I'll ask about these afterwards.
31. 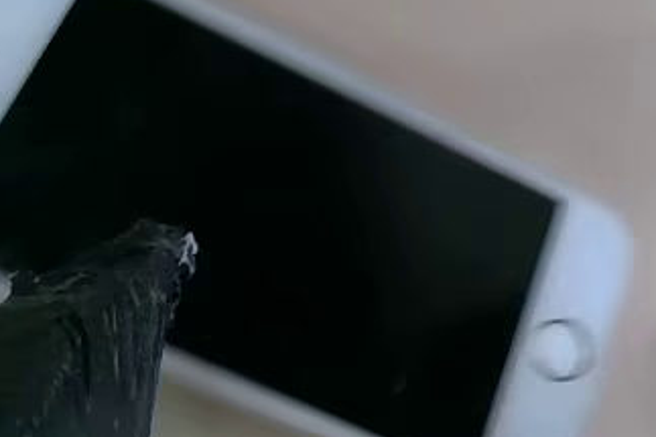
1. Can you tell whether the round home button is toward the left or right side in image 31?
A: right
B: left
A
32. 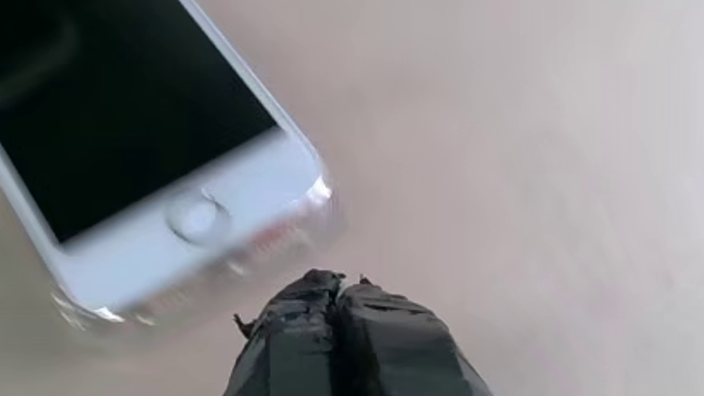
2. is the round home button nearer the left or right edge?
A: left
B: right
A
